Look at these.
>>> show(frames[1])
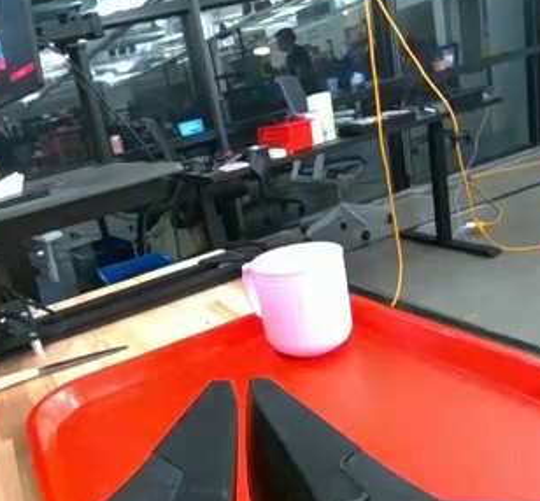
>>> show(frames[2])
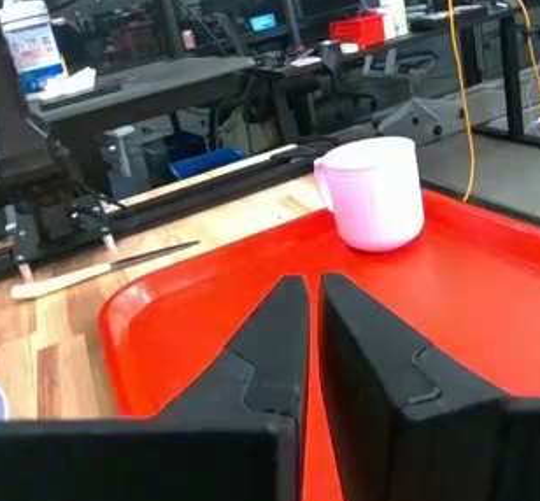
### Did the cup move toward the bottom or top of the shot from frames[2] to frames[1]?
Bottom

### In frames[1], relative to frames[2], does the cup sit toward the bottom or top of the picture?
Bottom

